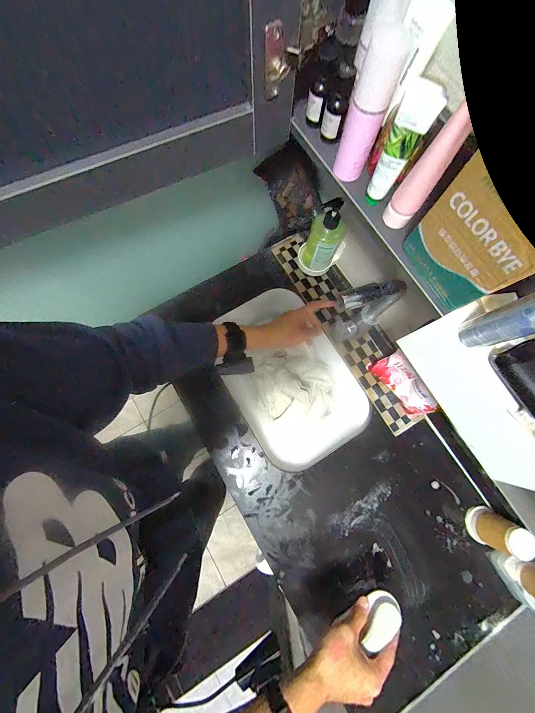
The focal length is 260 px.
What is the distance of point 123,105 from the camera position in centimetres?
26.4

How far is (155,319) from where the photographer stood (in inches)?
16.08

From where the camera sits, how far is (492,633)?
1.808 ft

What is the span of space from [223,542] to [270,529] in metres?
0.973

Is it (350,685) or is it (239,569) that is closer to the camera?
(350,685)

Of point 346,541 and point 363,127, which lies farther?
point 346,541

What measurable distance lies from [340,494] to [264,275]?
58.7 centimetres

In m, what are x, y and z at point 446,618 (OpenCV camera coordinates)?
(0.389, 0.570, 0.559)

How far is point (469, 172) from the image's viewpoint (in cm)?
21.1

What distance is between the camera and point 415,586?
0.564 meters

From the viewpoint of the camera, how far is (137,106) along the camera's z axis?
27.2 centimetres

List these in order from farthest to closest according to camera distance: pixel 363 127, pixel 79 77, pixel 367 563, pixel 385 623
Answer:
pixel 367 563
pixel 385 623
pixel 363 127
pixel 79 77

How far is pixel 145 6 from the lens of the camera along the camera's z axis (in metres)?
0.190

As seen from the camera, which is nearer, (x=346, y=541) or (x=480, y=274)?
(x=480, y=274)

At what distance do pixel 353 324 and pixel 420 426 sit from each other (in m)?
0.312

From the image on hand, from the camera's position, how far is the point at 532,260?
0.669 ft

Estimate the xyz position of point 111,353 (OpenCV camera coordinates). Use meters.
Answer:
(-0.209, -0.004, 0.344)

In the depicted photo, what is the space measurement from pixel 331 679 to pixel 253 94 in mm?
785

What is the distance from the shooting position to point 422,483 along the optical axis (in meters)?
0.612

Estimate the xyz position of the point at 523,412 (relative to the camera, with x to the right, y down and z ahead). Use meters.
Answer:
(0.278, 0.061, 0.280)

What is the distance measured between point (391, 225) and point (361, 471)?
0.530 metres

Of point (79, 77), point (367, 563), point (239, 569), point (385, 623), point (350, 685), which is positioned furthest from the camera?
point (239, 569)

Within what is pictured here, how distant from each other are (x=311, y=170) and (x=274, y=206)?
131 mm
